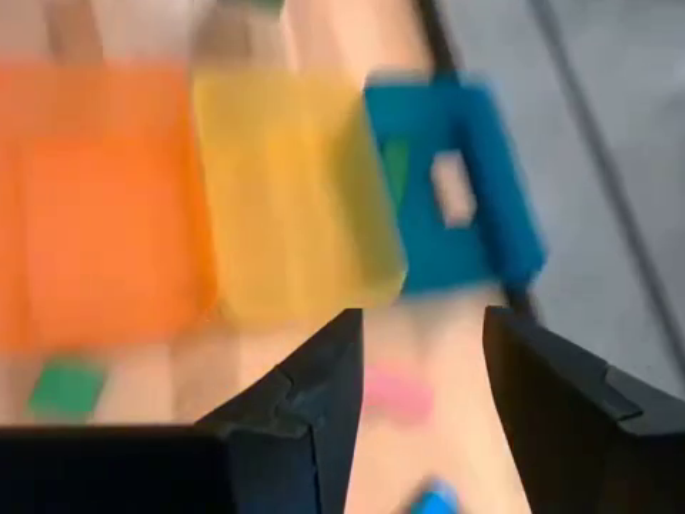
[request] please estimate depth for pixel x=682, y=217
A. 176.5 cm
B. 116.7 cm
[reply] A. 176.5 cm
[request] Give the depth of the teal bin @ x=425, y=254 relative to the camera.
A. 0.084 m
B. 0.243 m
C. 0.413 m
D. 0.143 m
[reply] C. 0.413 m
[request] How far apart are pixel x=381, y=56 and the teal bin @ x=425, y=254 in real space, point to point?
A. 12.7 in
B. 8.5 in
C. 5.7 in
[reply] B. 8.5 in
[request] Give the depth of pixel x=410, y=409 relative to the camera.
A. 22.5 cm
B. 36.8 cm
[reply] B. 36.8 cm
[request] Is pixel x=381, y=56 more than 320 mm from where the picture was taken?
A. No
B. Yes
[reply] B. Yes
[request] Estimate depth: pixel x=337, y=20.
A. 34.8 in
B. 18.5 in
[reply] B. 18.5 in
